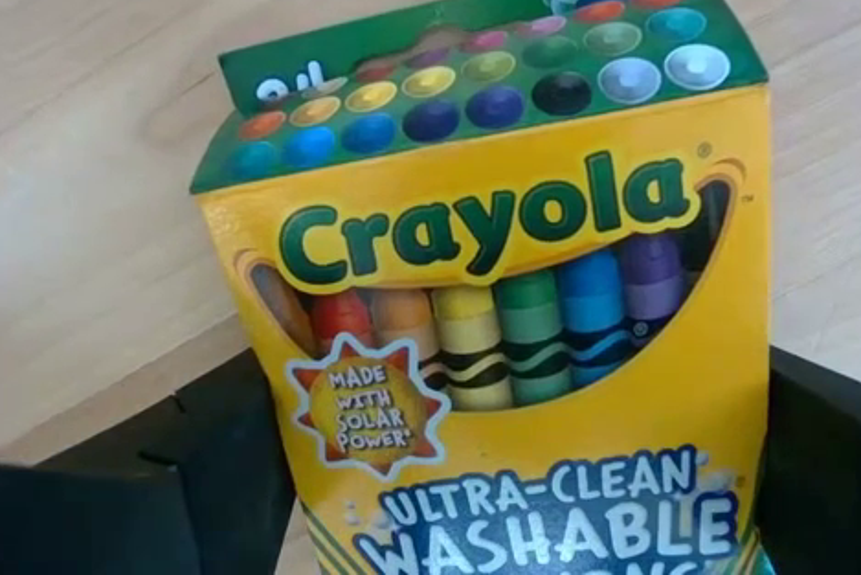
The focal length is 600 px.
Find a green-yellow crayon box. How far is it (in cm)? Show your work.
Location: (483, 186)
Opposite edges: (219, 260), (768, 260)
Span in the image = 768 - 219 = 549 px
Physical span ≈ 6.8 cm
Depth = focal length * physical span / span in the image = 600 * 6.8 / 549 = 7.4 cm
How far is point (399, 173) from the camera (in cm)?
6.9
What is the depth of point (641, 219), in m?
0.069
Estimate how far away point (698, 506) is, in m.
0.080
